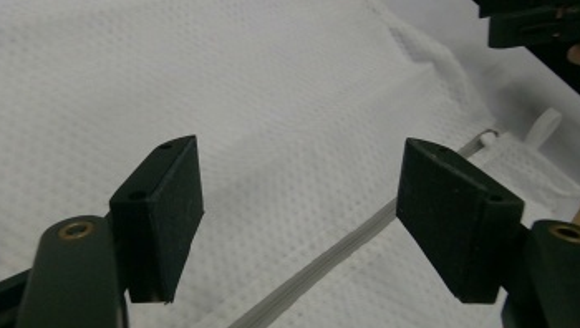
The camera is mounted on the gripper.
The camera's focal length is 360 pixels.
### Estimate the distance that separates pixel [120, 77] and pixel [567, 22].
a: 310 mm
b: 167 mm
a

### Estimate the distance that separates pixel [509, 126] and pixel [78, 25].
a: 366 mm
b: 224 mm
a

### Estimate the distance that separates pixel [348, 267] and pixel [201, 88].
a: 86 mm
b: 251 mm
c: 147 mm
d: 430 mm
c

